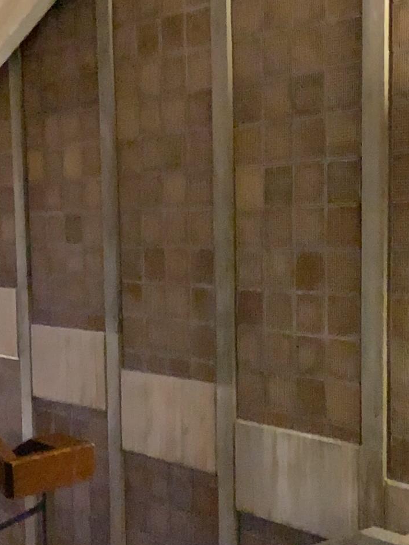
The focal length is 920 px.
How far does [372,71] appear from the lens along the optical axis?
488cm

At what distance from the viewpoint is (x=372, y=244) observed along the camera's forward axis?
194 inches

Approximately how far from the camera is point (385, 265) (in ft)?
16.2

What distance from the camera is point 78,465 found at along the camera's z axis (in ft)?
10.5
